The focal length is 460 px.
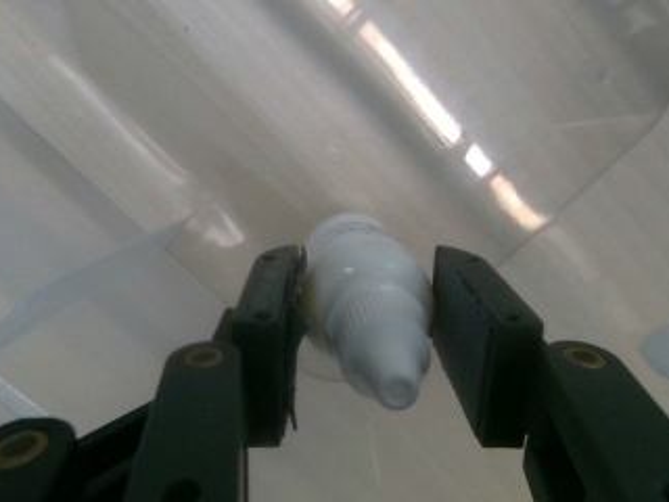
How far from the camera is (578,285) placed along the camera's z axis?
0.562ft

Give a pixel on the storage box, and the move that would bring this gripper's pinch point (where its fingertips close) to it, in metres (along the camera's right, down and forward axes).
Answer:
(550, 126), offset (0.068, -0.049, 0.044)

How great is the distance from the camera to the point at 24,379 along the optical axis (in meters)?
0.174

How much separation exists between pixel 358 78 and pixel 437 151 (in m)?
0.037

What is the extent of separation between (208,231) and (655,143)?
0.159 meters

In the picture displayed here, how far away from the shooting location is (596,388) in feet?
0.206

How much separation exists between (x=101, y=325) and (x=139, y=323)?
0.047 feet

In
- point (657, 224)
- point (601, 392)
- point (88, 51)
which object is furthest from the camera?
point (657, 224)

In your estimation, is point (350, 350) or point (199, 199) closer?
point (350, 350)

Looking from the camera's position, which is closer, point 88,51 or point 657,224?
point 88,51

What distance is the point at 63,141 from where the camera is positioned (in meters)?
0.152

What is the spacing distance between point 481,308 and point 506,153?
0.096 meters

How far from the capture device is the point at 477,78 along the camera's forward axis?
15.2cm

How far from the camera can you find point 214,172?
0.514 feet

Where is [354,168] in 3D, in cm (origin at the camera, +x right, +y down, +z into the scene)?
(0.7, -2.9, 15.8)

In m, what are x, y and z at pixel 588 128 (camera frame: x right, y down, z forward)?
(0.087, -0.042, 0.157)

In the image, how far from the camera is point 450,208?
162mm

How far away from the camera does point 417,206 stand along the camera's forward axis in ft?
0.531
